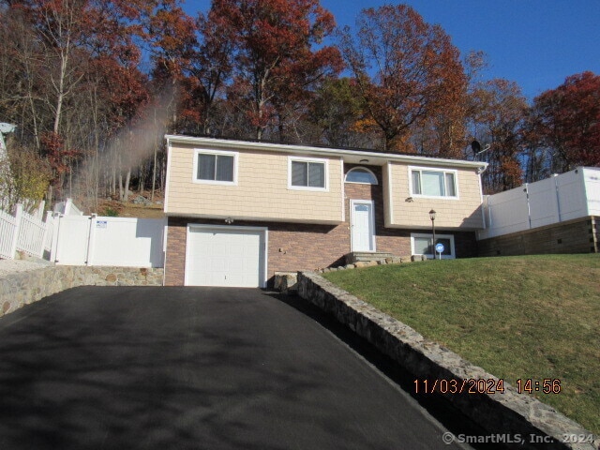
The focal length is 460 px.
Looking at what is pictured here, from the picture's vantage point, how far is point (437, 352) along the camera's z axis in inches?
224

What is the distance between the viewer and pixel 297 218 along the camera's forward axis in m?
15.6

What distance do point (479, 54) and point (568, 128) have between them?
7932 millimetres

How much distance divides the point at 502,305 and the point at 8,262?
926cm

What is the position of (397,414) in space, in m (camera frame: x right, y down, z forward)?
(0.99, 1.95, 4.76)

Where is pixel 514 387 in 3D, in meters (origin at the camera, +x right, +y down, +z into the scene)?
(2.25, 1.71, 4.87)

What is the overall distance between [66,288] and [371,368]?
8.17m

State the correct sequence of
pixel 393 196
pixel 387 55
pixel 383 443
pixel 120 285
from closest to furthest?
pixel 383 443 < pixel 120 285 < pixel 393 196 < pixel 387 55

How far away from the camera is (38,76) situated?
68.8 ft

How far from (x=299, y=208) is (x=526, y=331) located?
995cm

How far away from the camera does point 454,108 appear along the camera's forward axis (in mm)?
27719

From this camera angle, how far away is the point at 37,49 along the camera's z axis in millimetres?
21250

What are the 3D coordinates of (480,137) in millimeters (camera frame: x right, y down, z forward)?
(12428, -6036, 31953)

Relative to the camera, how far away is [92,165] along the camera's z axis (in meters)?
24.3

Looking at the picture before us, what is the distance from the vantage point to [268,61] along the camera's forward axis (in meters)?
27.8

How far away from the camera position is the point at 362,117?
28875mm

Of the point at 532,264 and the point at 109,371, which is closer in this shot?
the point at 109,371

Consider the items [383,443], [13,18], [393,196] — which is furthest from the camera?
[13,18]

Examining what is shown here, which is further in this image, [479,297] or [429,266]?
[429,266]

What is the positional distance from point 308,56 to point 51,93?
561 inches

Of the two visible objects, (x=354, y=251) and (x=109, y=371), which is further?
(x=354, y=251)

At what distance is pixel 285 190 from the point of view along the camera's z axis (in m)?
15.7

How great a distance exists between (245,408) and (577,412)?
318cm
